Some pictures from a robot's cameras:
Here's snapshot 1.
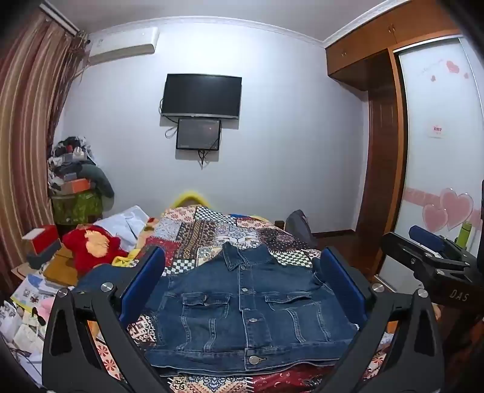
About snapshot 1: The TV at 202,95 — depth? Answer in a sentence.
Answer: I'd say 1.53 metres.
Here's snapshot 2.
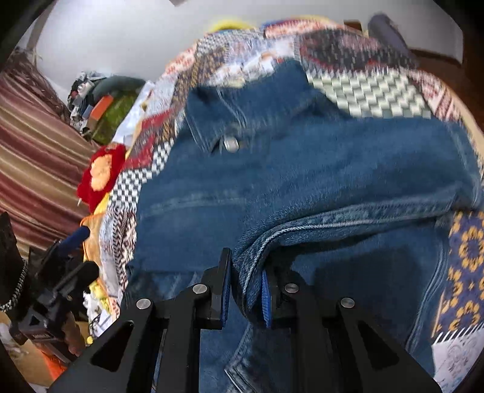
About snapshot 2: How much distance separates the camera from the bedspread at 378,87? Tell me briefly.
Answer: Close to 0.17 metres.
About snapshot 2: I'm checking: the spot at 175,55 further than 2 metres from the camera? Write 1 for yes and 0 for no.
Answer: 0
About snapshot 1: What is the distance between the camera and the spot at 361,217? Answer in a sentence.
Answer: The depth is 2.12 metres.
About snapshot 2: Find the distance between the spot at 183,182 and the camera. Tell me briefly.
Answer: About 0.26 metres.
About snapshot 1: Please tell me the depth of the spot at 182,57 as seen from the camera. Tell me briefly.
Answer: About 1.44 metres.
